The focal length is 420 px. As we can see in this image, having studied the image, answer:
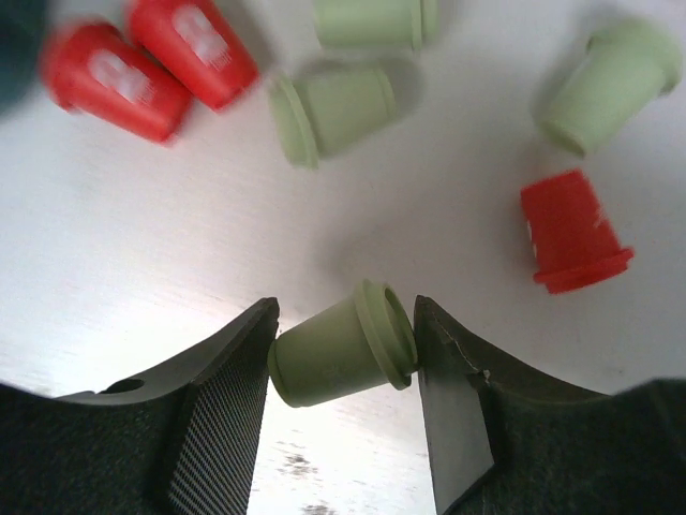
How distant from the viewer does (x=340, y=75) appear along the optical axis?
152 mm

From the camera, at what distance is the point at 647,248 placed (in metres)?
0.184

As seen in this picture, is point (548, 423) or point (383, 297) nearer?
point (548, 423)

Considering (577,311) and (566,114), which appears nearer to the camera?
(566,114)

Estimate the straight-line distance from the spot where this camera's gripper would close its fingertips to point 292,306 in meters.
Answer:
0.040

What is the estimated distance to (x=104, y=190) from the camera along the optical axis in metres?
0.178

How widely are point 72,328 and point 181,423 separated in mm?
150

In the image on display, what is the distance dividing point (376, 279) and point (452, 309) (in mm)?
36

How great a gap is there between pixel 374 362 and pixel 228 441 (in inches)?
1.85

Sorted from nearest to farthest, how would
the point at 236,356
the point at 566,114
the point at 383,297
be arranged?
the point at 236,356
the point at 383,297
the point at 566,114

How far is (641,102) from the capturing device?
15.5 cm

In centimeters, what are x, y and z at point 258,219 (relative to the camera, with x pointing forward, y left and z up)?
(18.1, 3.7, 1.7)

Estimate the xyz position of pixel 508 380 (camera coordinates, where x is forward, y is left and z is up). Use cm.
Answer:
(7.7, -3.0, -2.2)

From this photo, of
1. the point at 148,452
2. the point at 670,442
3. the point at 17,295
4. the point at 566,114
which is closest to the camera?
the point at 670,442

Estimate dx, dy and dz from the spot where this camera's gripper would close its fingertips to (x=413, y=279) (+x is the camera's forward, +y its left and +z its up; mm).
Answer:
(36, -35, 10)

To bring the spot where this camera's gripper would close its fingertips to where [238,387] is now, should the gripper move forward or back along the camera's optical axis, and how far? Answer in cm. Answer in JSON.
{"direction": "back", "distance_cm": 4.8}

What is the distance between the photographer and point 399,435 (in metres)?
0.193

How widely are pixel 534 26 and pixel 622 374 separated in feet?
0.519

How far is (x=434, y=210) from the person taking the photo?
181 millimetres

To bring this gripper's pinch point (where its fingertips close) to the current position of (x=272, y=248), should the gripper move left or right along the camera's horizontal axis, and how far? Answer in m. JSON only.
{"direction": "left", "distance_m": 0.026}

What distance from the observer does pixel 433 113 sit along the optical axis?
0.580ft

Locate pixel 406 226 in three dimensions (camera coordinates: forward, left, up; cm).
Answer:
(18.2, -2.6, 1.4)

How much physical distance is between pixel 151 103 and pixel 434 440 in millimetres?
146

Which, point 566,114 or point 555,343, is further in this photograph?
point 555,343

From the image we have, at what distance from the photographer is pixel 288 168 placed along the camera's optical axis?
0.178 m

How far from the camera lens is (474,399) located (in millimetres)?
78

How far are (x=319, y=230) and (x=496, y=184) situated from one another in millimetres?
79
